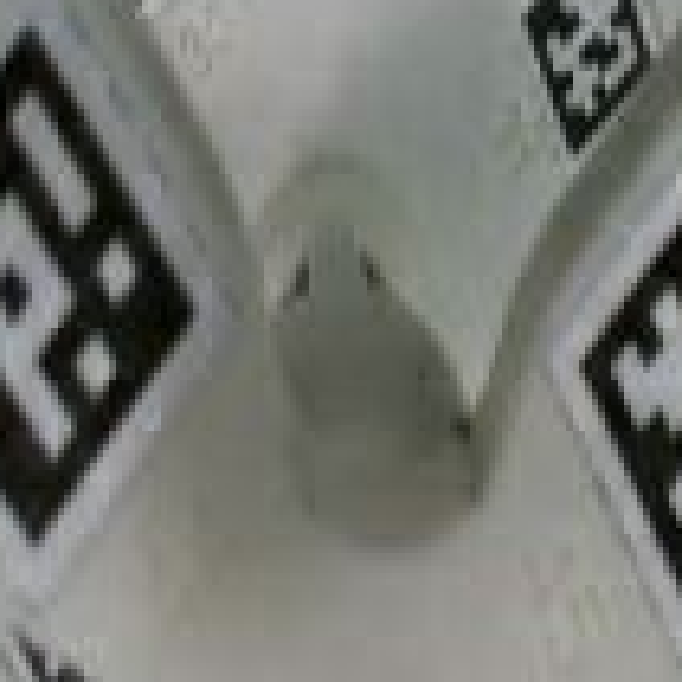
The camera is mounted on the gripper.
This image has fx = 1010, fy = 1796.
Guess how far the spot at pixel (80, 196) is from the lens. roughly 90 millimetres
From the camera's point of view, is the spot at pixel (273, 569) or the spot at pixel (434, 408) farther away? the spot at pixel (434, 408)
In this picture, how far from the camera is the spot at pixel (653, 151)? roughly 92 millimetres
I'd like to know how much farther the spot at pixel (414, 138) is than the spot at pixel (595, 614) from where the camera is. roughly 100 millimetres
